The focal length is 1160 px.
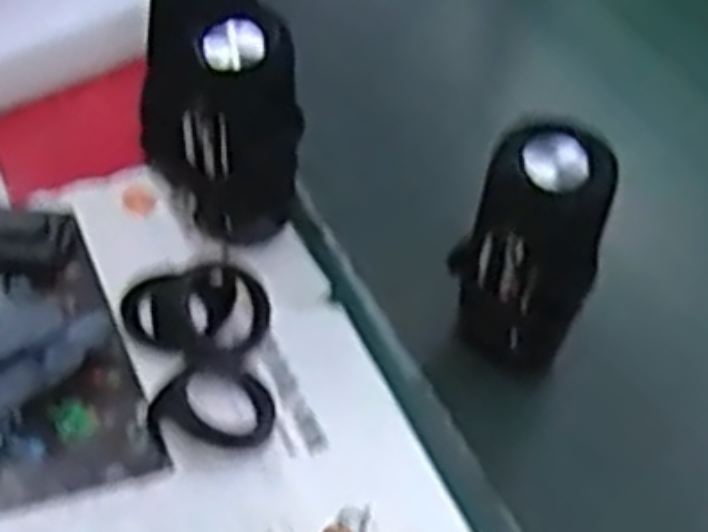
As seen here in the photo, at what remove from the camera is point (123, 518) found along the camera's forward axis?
0.569m

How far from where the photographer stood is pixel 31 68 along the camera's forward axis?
0.772 metres

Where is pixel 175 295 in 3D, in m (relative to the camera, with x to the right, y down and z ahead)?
(-0.102, 0.017, 0.657)

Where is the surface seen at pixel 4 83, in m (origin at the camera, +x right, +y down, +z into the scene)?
(-0.236, -0.123, 0.765)

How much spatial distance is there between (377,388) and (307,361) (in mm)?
42

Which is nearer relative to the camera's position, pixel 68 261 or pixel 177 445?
pixel 177 445

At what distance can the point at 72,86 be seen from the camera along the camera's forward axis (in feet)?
2.640

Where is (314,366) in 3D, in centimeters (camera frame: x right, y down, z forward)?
(-2.3, 5.6, 65.6)

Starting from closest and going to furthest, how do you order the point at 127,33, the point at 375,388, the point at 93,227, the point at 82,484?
the point at 82,484
the point at 375,388
the point at 93,227
the point at 127,33

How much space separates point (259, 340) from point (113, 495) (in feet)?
0.424

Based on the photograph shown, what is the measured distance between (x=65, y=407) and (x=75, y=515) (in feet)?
0.221

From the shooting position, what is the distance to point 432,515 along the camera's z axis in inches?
23.40

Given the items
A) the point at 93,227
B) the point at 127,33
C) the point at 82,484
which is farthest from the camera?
the point at 127,33

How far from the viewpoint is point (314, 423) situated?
631 millimetres

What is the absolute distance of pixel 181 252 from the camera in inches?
27.87

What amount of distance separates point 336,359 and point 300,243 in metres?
0.092

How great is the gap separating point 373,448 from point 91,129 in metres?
0.352

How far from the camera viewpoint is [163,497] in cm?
58.4

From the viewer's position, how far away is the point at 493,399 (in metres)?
0.700

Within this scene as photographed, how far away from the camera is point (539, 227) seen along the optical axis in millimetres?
615

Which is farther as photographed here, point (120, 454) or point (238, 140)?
point (238, 140)

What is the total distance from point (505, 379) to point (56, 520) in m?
0.276
